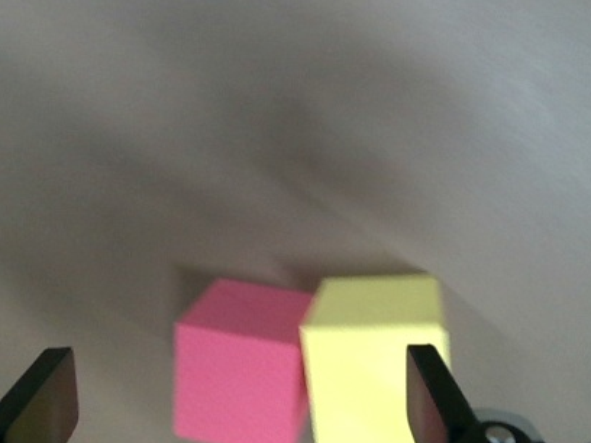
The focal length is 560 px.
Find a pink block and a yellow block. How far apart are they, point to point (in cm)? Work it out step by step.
Pink block: pixel (241, 393), depth ≈ 26.3 cm
Yellow block: pixel (359, 327), depth ≈ 24.4 cm
Gap across the image ≈ 6.5 cm
Depth gap = 26.3 - 24.4 = 1.9 cm
Total distance = √(gap across the image² + depth gap²) = √(6.5² + 1.9²) = 6.8 cm
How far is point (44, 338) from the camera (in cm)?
35.8
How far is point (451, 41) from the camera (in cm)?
27.4
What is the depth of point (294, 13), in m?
0.290
